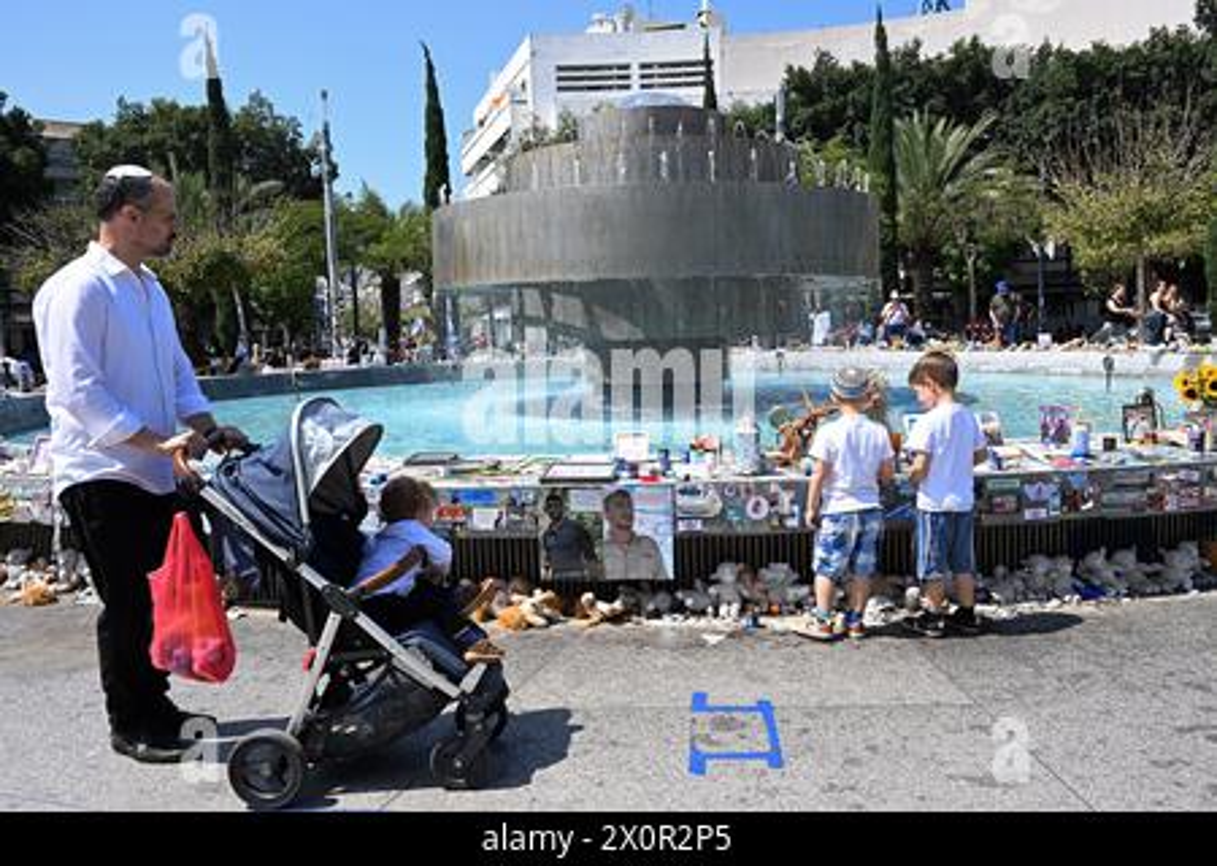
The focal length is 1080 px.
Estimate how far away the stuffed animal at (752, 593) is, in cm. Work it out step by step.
Edges: (749, 566), (756, 614)
Real size: about 25.9 cm
Size in pixels = sqrt((756 - 749)^2 + (614 - 566)^2) = 49 px
Depth = focal length * real size / size in pixels = 1080 * 25.9 / 49 = 570.9 cm
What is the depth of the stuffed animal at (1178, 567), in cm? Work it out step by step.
Edges: (1181, 542), (1181, 592)
Real size: about 27.7 cm
Size in pixels = 592 - 542 = 50 px
Depth = focal length * real size / size in pixels = 1080 * 27.7 / 50 = 598.3 cm
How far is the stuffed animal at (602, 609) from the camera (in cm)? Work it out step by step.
Edges: (576, 609), (627, 609)
Real size: about 27.1 cm
Size in pixels = 627 - 576 = 51 px
Depth = focal length * real size / size in pixels = 1080 * 27.1 / 51 = 573.9 cm
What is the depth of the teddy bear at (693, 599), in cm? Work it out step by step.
Edges: (677, 597), (714, 597)
Real size: about 19.8 cm
Size in pixels = 714 - 677 = 37 px
Depth = focal length * real size / size in pixels = 1080 * 19.8 / 37 = 577.9 cm
